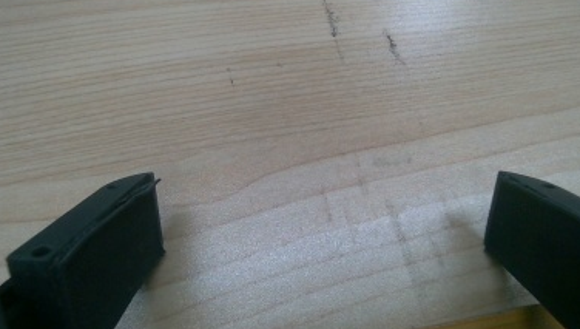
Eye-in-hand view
A string stretched from the surface at column 417, row 33 to the surface at column 354, row 323 would measure eleven centimetres.
The surface at column 286, row 101 is at a depth of twelve centimetres.
Seen from the camera, the surface at column 275, row 139 lies at a depth of eleven centimetres.
The surface at column 263, row 88 sits twelve centimetres from the camera.
Between the surface at column 275, row 139 and the surface at column 366, row 73, the distance is four centimetres.
